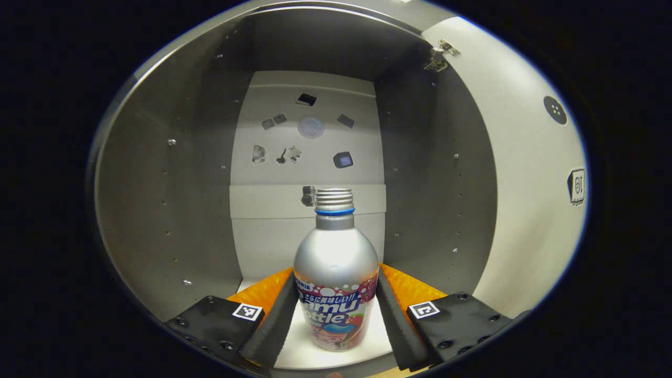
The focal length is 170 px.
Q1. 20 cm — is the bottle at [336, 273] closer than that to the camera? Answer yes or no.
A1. Yes

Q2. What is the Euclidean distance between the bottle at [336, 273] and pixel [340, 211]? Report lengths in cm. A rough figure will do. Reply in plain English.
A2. The Euclidean distance from the bottle at [336, 273] to pixel [340, 211] measures 4 cm.

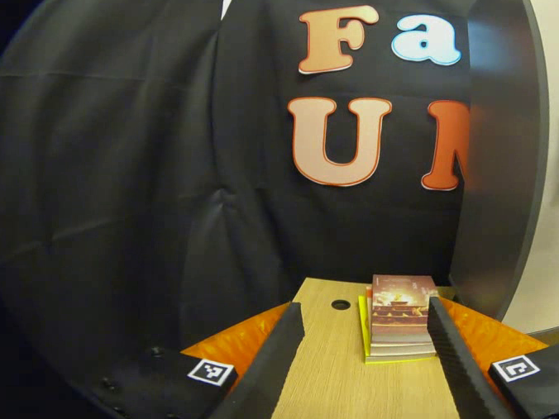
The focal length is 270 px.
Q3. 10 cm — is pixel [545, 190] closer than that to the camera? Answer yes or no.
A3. No

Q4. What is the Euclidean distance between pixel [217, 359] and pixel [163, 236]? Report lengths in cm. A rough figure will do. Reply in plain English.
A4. The Euclidean distance from pixel [217, 359] to pixel [163, 236] measures 73 cm.

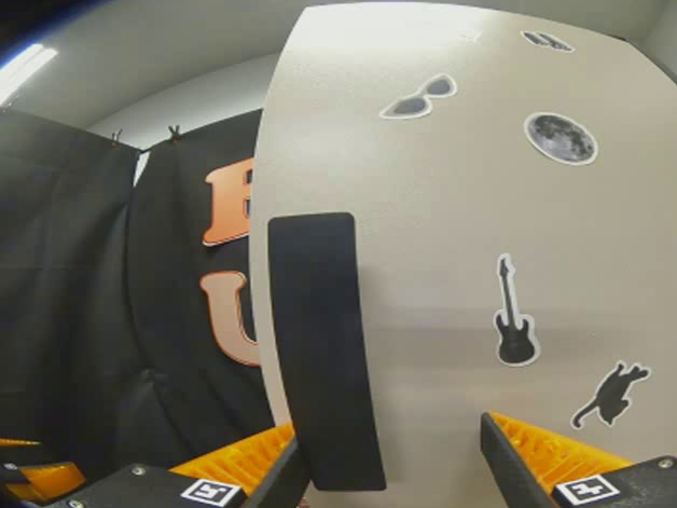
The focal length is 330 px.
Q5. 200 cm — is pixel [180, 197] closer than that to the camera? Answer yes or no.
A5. Yes

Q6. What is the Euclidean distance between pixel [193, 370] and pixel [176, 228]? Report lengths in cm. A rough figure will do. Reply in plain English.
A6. The Euclidean distance from pixel [193, 370] to pixel [176, 228] measures 48 cm.

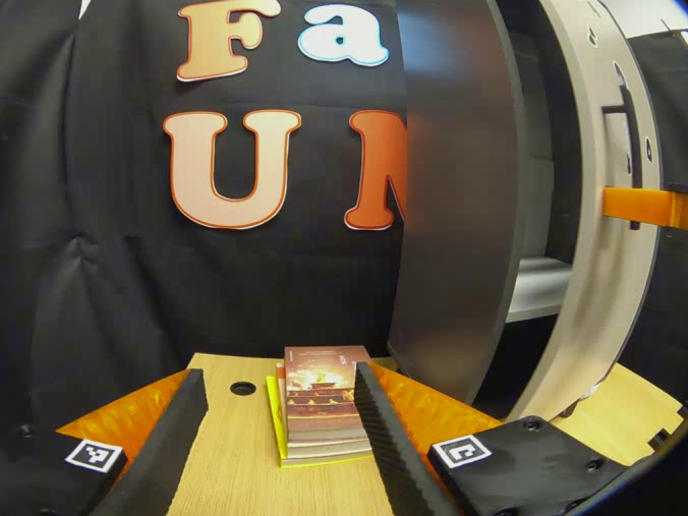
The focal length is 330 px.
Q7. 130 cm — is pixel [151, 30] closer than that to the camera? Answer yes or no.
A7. Yes

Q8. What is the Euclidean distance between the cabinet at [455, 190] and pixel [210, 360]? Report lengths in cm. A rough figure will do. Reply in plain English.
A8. The Euclidean distance from the cabinet at [455, 190] to pixel [210, 360] measures 71 cm.

